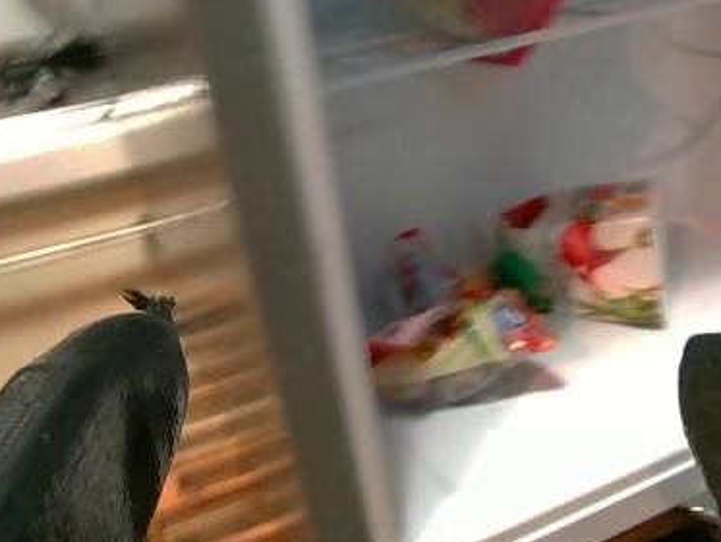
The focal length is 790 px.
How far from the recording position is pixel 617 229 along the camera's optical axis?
45.5 centimetres

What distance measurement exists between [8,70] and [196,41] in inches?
29.75

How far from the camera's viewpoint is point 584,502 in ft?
1.194

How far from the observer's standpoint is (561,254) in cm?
48.0

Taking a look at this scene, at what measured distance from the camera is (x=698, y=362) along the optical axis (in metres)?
0.096

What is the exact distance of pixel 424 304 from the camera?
439 mm

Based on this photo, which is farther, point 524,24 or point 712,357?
point 524,24

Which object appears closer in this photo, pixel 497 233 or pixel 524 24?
pixel 524 24

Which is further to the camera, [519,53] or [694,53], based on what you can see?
[694,53]

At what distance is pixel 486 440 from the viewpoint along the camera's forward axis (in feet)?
1.299

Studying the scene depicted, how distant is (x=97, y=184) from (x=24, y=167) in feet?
0.199

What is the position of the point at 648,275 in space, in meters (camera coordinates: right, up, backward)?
(0.171, -0.003, -0.461)

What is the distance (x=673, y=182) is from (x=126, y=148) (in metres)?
0.450

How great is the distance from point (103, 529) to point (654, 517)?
0.374m

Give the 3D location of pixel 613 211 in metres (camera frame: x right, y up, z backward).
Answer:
(0.148, 0.034, -0.456)

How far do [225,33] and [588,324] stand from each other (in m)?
0.314

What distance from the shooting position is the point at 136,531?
0.279 feet

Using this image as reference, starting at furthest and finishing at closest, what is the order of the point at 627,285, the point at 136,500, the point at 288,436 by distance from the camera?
1. the point at 627,285
2. the point at 288,436
3. the point at 136,500

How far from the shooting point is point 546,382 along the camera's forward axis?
427 millimetres

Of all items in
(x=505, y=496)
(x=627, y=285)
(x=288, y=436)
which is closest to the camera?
(x=288, y=436)

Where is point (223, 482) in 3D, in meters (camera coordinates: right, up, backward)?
(-0.084, -0.130, -0.481)

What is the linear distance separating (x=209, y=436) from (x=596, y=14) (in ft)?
1.158

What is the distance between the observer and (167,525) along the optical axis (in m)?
0.461
